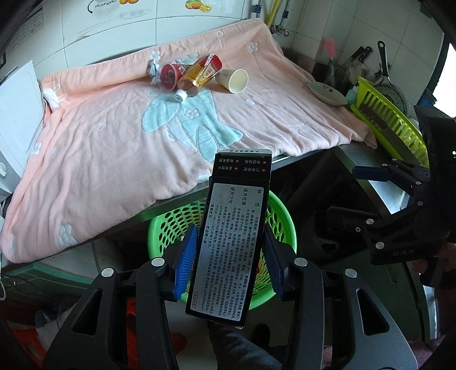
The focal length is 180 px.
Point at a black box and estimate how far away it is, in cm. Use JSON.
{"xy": [228, 242], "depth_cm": 11.0}
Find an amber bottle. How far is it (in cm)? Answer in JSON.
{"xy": [201, 74], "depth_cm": 38.3}
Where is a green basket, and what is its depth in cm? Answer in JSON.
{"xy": [280, 216], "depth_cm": 34.4}
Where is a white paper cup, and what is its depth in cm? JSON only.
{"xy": [235, 80], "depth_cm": 43.0}
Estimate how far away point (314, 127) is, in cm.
41.1
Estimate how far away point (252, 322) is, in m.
0.722
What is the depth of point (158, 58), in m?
0.436
